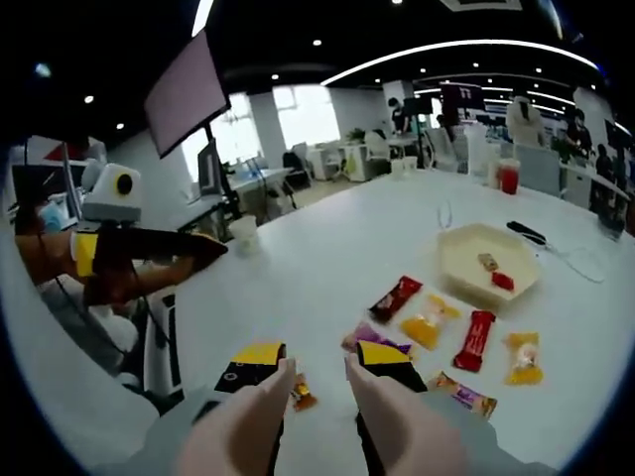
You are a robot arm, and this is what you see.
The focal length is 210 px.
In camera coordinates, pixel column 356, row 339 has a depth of 9.1 inches.
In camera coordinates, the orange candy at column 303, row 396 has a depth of 7.2 inches.
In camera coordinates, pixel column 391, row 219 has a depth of 20.6 inches.
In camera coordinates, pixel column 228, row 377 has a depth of 2.5 inches.
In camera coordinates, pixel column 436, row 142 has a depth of 68.5 inches.
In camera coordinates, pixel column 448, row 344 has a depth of 7.8 inches.
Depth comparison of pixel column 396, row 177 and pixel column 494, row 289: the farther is pixel column 396, row 177.
